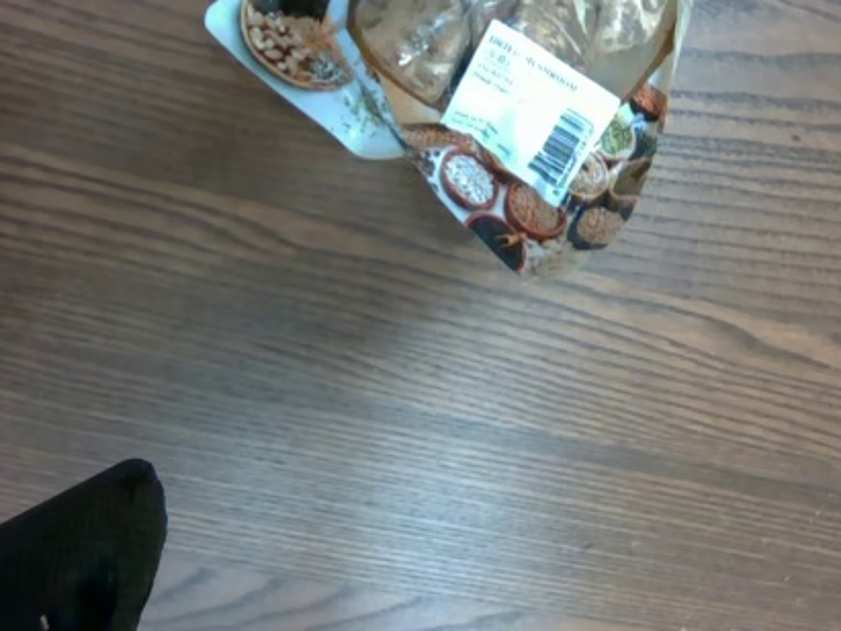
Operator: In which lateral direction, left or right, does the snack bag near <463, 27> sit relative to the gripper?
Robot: Pretty sure it's left.
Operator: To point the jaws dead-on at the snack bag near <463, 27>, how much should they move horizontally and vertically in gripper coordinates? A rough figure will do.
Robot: Move the gripper 1 cm to the left and 5 cm up.
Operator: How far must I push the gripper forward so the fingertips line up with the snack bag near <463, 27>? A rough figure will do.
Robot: 14 cm from the fingertips.
